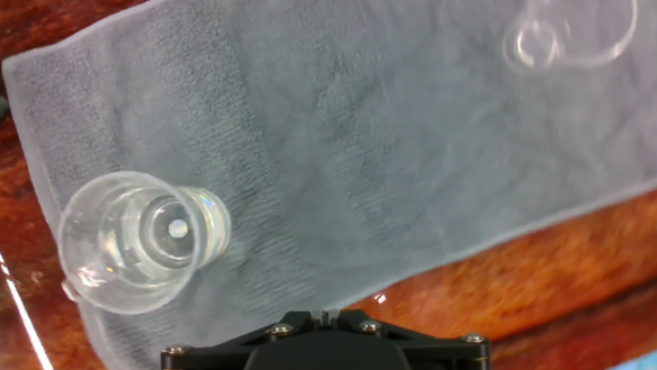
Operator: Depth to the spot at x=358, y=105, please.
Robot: About 0.452 m from the camera.
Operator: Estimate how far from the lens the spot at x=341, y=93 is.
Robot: It's roughly 0.452 m from the lens.
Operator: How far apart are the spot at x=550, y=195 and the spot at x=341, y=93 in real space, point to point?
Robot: Approximately 0.205 m.
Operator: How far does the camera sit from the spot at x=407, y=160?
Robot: Roughly 0.451 m.
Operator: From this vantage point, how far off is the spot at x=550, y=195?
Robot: 0.448 m or so.
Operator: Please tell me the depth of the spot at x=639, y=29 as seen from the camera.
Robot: Roughly 0.443 m from the viewpoint.
